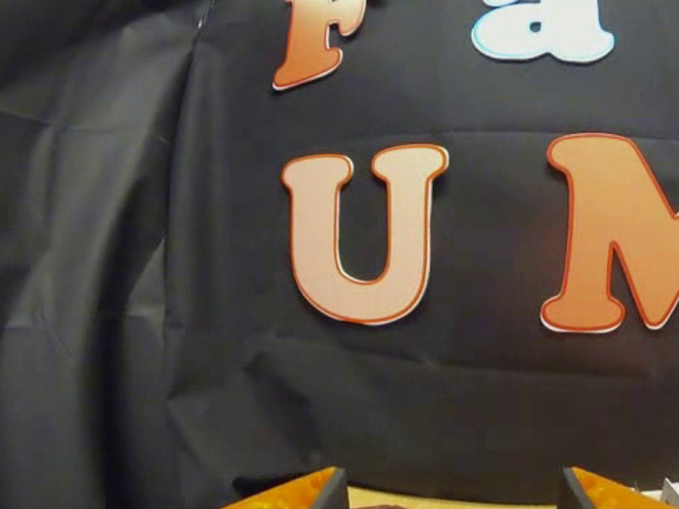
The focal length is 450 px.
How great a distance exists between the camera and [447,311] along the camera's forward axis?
2.175 ft

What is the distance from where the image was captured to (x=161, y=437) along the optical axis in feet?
2.503

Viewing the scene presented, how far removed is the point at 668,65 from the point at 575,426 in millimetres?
691

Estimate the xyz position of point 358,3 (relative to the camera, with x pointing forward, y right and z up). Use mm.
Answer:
(770, 4, 576)

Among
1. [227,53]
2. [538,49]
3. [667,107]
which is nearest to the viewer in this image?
[667,107]

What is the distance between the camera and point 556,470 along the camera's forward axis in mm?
592

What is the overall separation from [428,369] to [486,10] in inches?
28.45

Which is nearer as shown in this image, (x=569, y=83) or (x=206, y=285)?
(x=569, y=83)

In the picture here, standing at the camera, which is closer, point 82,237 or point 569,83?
point 569,83

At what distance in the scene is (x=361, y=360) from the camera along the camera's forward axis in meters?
0.742

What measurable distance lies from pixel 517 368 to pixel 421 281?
0.216m

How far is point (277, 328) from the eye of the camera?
0.832 m

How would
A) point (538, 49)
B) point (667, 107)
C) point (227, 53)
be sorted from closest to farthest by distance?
point (667, 107), point (538, 49), point (227, 53)

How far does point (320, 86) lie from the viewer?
800 millimetres

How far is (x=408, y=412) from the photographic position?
2.286ft

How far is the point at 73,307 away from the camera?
2.285 feet

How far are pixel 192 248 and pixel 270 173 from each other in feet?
0.753

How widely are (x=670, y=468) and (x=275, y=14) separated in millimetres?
1295

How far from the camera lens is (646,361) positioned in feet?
1.700

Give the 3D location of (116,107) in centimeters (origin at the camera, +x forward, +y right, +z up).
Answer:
(80.0, -48.5, 34.1)

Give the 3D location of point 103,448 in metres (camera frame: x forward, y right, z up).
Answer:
(0.684, -0.480, -0.396)

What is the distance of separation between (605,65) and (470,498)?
0.887 metres

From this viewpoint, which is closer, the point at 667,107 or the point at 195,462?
the point at 667,107
